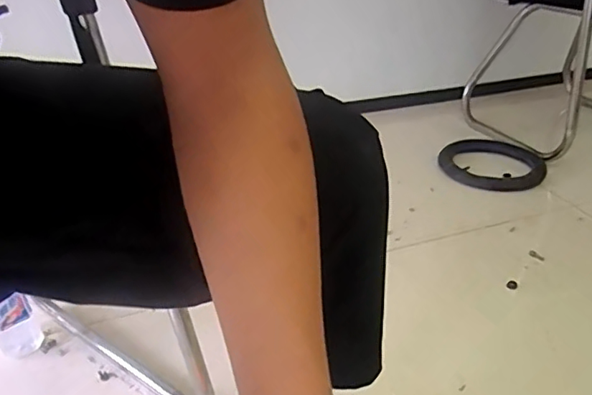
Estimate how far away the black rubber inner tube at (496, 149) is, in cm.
147.3
